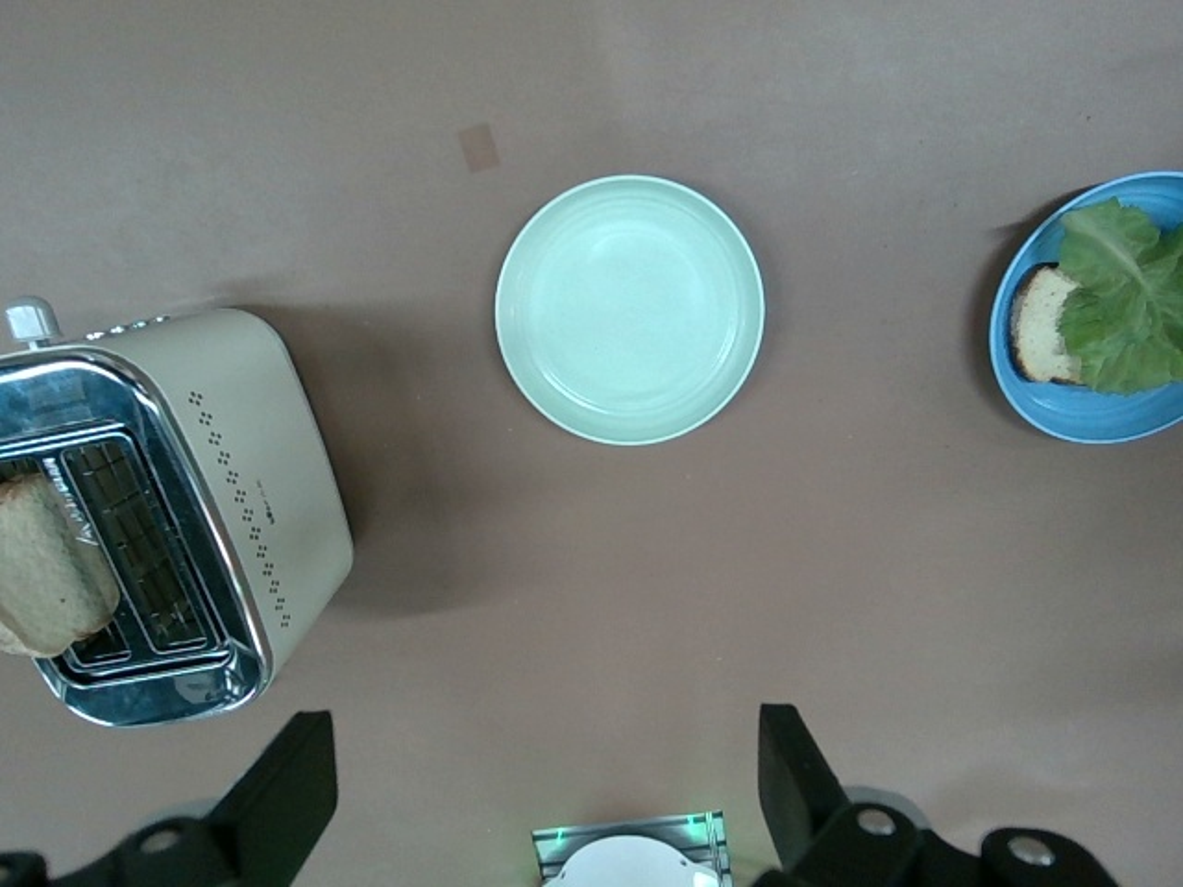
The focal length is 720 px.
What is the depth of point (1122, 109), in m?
0.498
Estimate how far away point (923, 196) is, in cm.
52.0
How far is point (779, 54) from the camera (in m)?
0.492
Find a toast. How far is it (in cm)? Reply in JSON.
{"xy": [47, 562], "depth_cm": 42.3}
